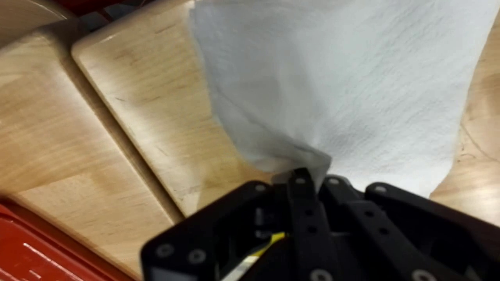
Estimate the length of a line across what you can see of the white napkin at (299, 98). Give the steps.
Physical span ≈ 14.1 cm
Edge pixels: (210, 98), (465, 98)
Span in pixels = 465 − 210 = 255 px
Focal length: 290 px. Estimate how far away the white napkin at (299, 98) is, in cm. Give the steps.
Depth = focal length × physical span ÷ span in pixels = 290 × 14.1 ÷ 255 = 16.0 cm
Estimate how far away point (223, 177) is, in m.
0.210
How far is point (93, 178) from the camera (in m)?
0.225
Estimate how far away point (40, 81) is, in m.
0.182
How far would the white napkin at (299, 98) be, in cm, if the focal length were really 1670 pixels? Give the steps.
Depth = focal length × physical span ÷ span in pixels = 1670 × 14.1 ÷ 255 = 92.3 cm
